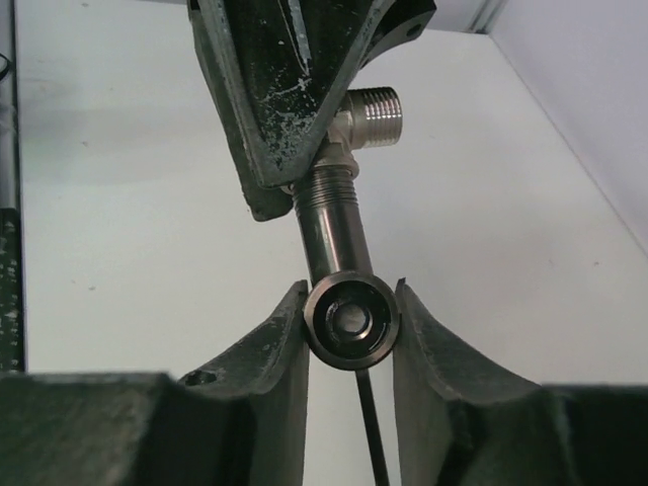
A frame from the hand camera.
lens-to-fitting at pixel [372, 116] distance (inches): 5
